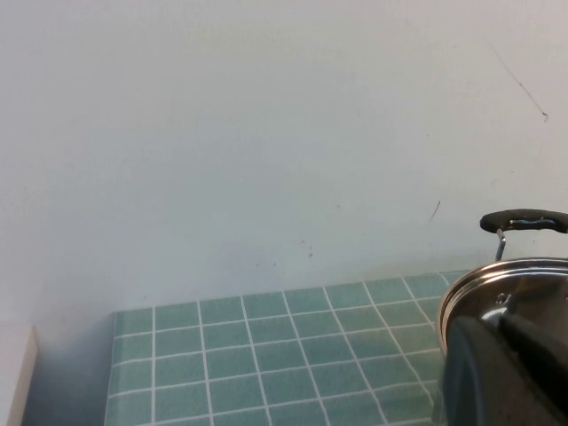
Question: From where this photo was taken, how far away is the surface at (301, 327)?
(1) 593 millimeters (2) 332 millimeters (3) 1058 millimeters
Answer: 1

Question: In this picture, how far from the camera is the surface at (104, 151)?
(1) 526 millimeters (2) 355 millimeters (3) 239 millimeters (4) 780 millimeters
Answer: 1

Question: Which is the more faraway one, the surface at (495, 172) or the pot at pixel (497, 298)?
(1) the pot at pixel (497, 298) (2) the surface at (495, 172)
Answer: 2

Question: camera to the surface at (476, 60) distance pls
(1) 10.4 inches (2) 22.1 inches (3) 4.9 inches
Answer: 2

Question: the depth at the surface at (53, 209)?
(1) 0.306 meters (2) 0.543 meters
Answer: 2

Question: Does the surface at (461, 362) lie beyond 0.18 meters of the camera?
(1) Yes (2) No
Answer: 2

